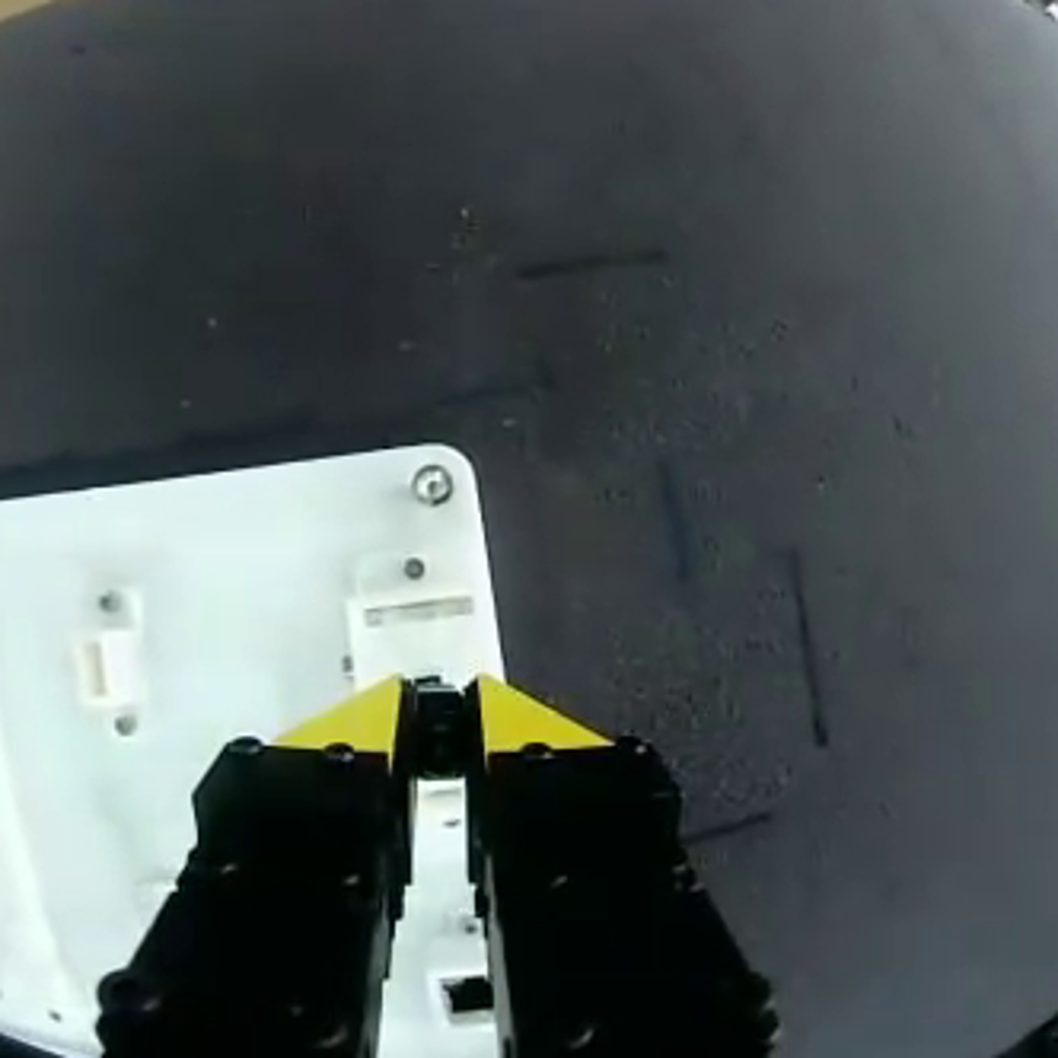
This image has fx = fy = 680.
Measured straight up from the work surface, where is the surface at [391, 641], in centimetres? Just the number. 2.9
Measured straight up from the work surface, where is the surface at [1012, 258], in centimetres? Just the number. 0.0
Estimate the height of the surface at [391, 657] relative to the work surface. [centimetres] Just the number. 2.9
